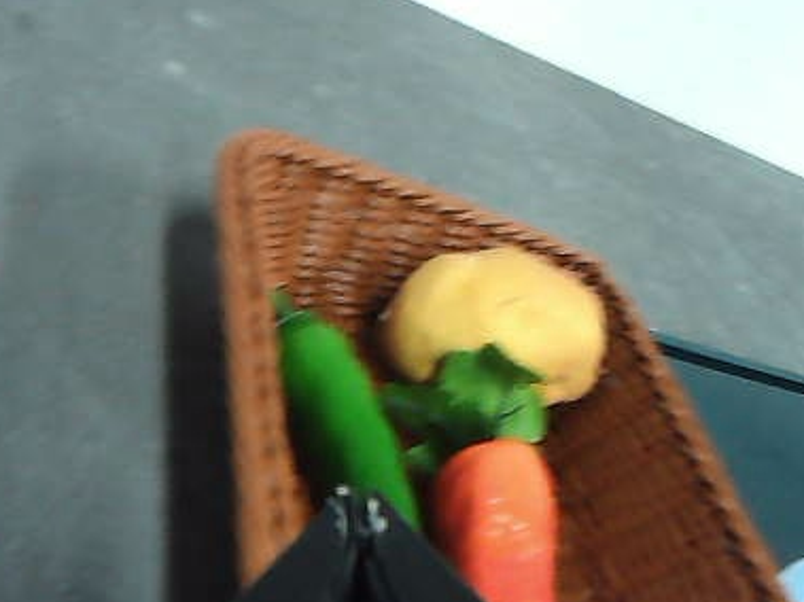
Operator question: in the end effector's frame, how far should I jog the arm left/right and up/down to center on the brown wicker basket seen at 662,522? right: 11.0 cm and down: 11.7 cm
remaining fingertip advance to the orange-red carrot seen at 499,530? 14.4 cm
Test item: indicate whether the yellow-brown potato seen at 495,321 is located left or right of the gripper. right
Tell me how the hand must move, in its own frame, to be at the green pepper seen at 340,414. left: 0.6 cm, down: 6.3 cm and forward: 16.7 cm
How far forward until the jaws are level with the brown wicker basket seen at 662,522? 18.9 cm
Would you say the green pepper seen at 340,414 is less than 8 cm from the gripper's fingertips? no
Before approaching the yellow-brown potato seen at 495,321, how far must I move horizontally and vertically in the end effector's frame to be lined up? right: 5.0 cm and down: 4.9 cm
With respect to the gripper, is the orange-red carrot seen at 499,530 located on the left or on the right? right
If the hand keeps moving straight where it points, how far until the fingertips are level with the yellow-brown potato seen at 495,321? 21.7 cm
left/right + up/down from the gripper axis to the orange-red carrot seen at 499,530 right: 4.4 cm and down: 9.2 cm
